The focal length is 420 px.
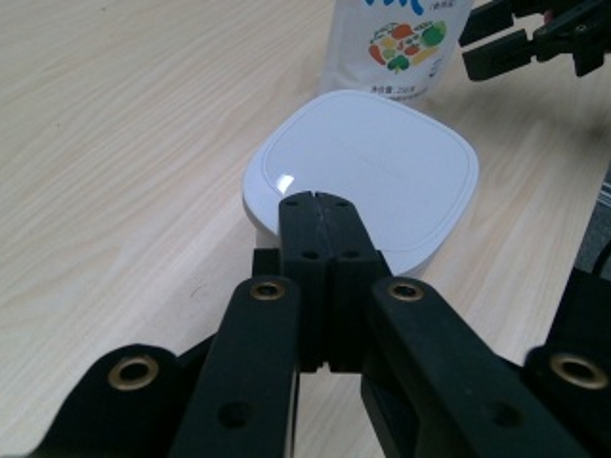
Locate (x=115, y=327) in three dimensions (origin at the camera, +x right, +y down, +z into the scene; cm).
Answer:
(-10.5, 5.5, 22.4)

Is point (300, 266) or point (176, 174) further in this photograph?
point (176, 174)

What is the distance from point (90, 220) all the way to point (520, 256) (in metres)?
0.284

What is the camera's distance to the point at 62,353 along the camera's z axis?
0.213 meters

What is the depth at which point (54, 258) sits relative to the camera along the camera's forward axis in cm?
24.4

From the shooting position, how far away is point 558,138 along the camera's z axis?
0.359 meters

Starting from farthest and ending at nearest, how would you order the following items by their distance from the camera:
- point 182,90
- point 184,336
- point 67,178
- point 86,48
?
point 86,48
point 182,90
point 67,178
point 184,336

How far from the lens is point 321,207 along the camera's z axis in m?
0.122

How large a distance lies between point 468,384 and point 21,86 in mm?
405

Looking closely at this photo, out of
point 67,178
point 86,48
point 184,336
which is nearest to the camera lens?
point 184,336

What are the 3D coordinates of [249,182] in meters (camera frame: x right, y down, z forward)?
(-0.022, -0.018, 0.159)

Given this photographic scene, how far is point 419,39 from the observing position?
29.3cm

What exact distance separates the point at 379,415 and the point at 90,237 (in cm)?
23.4

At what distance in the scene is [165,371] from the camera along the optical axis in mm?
60

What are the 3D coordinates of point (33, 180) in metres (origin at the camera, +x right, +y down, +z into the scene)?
(-0.189, -0.034, 0.278)

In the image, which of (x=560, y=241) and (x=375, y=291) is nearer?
(x=375, y=291)

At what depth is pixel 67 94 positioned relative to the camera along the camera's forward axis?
1.091ft

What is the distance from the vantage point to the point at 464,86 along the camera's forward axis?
15.32 inches

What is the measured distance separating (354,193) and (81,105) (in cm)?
27.8

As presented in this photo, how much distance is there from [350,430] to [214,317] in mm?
93

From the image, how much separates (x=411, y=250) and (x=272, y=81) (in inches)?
11.00

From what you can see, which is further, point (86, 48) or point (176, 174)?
point (86, 48)

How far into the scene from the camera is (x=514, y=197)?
312mm
